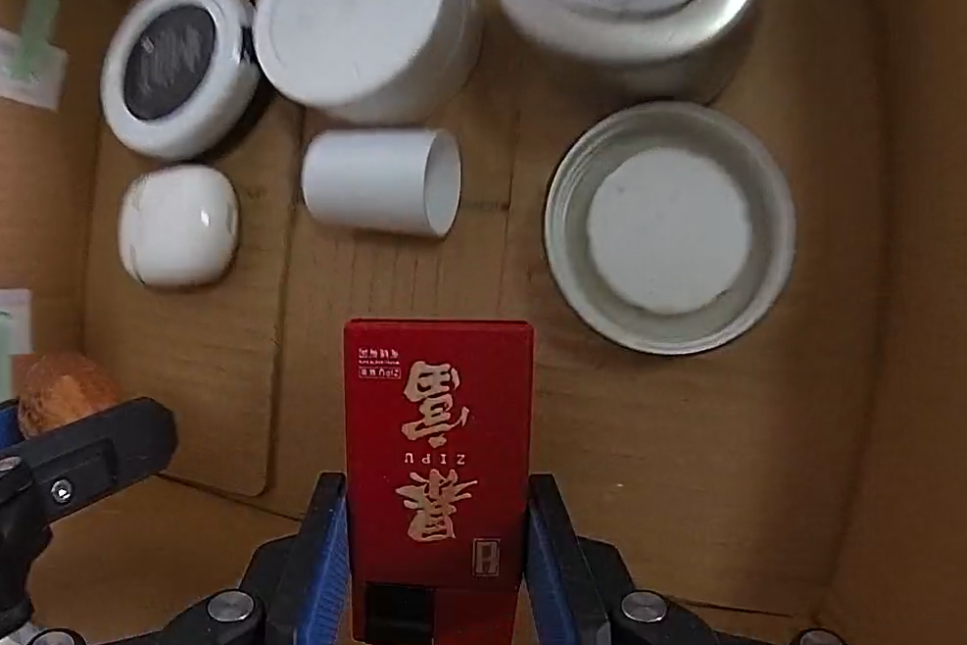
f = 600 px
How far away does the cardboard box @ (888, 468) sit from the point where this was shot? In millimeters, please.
It's about 124 mm away.
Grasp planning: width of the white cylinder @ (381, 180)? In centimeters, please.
Best guess: 2.9 cm.
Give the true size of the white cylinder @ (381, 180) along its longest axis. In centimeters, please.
Roughly 4.6 cm.
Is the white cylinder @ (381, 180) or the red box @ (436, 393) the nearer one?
It looks like the red box is nearer.
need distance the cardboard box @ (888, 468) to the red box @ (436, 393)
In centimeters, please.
Estimated: 12.3 cm.
